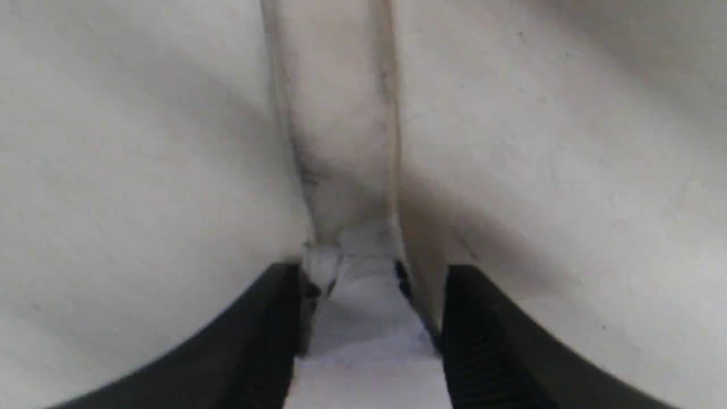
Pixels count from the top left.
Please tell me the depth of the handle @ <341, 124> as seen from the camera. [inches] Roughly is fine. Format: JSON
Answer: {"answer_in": 4}
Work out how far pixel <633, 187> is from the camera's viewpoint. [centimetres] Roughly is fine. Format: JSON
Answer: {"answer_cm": 12}
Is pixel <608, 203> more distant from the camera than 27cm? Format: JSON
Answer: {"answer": false}
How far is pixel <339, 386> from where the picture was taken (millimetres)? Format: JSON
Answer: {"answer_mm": 124}
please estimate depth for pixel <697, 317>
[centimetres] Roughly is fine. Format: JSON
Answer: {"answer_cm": 12}
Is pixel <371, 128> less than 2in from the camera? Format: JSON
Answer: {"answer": false}
